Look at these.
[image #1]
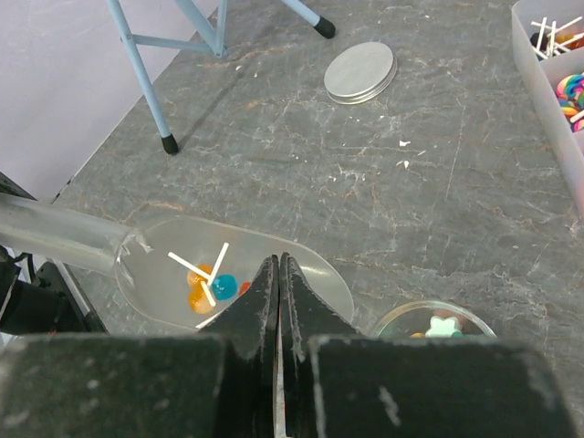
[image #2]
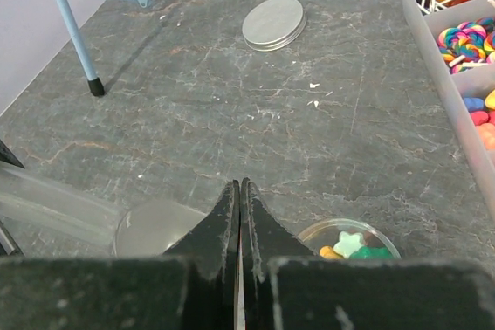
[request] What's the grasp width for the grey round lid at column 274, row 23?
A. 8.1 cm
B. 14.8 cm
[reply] A.
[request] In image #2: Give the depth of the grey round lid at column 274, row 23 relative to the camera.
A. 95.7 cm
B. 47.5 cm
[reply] B.
